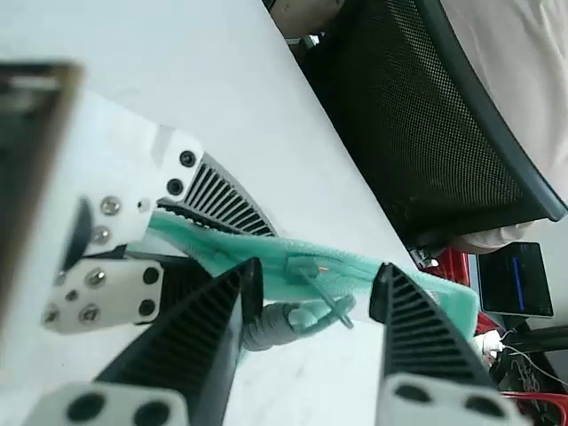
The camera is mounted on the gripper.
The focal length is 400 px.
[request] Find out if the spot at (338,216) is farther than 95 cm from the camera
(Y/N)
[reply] N
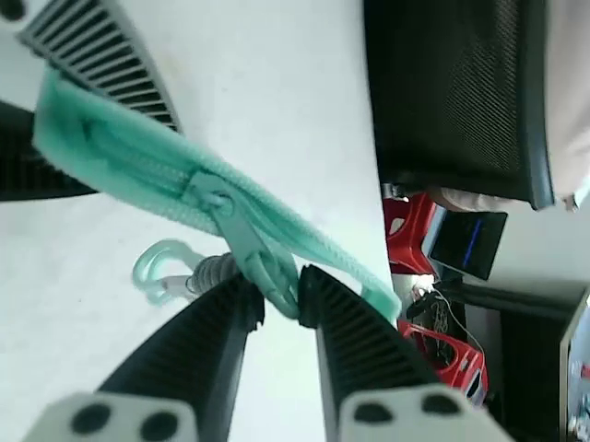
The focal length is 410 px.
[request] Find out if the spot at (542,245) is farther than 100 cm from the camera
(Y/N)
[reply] Y
